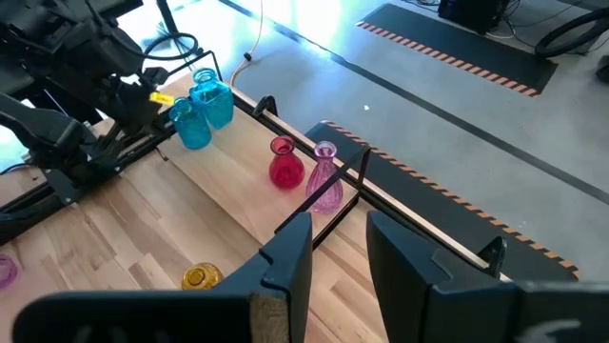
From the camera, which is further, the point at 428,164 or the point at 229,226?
the point at 428,164

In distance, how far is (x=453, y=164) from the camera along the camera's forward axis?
5.753ft

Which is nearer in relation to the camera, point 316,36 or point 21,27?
point 21,27

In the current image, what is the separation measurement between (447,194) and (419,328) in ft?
5.575

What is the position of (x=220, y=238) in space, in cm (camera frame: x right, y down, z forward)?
(-17.4, 12.8, 59.0)

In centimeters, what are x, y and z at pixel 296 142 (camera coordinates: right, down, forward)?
(-3.5, -6.6, 71.1)

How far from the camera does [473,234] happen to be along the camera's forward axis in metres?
1.478

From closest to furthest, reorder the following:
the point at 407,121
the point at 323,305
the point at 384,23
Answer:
the point at 323,305 → the point at 407,121 → the point at 384,23

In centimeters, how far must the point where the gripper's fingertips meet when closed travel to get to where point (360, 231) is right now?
50.1

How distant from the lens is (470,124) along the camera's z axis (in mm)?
1930

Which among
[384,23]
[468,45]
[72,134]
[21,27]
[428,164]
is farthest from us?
[384,23]

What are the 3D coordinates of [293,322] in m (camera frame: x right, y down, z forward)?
(-0.004, 0.032, 0.065)

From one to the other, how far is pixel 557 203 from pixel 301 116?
1497 mm

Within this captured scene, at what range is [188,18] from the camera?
279.1cm

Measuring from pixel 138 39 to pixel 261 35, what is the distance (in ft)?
3.173

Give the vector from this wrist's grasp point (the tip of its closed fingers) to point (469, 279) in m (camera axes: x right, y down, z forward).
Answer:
(0.021, 0.003, -0.048)

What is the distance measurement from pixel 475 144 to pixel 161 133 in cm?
178.3

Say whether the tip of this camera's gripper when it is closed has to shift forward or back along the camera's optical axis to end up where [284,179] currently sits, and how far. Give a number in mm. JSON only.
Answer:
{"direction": "forward", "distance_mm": 467}

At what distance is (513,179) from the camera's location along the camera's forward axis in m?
1.679

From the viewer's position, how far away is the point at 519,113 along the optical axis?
197.2 cm

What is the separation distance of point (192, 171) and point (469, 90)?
206.5cm

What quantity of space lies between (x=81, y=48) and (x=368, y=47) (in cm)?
234.2

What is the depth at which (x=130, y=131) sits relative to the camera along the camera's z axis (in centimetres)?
51.3

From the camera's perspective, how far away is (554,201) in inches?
62.68

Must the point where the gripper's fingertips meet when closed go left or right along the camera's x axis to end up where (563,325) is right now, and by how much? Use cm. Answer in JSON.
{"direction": "right", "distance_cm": 1.9}

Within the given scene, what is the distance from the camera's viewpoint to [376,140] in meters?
1.877

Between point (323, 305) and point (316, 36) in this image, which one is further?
point (316, 36)
